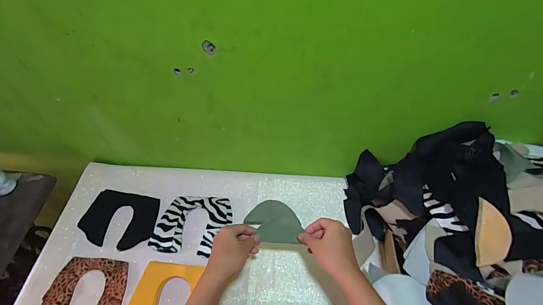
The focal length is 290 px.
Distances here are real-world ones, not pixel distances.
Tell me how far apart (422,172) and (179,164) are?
0.536 meters

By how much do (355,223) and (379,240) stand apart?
5.8cm

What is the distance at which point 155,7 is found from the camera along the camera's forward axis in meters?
0.403

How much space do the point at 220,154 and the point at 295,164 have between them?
0.176 meters

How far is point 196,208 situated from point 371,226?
0.374 meters

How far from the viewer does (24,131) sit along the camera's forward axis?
2.339 feet

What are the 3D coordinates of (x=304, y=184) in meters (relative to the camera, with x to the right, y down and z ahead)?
(0.077, 0.075, 0.690)

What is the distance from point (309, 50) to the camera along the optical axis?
1.433 feet

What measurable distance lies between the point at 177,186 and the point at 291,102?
341mm

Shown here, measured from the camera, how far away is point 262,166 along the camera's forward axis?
2.272 feet

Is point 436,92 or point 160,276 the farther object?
point 160,276

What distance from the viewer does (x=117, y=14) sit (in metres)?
0.415

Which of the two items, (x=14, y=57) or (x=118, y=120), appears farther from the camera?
(x=118, y=120)

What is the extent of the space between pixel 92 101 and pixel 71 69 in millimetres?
75

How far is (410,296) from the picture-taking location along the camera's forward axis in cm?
43.6

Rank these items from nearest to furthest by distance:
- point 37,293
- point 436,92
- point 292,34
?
point 292,34 < point 436,92 < point 37,293

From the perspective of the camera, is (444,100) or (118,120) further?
(118,120)

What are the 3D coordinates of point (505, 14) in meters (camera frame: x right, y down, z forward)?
(0.301, -0.178, 0.377)

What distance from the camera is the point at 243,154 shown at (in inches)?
25.86

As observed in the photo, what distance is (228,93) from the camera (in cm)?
51.5

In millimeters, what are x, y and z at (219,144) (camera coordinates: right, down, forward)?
(-113, -18, 634)

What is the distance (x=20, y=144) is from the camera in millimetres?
756

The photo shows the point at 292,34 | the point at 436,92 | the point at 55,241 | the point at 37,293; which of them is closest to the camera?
the point at 292,34
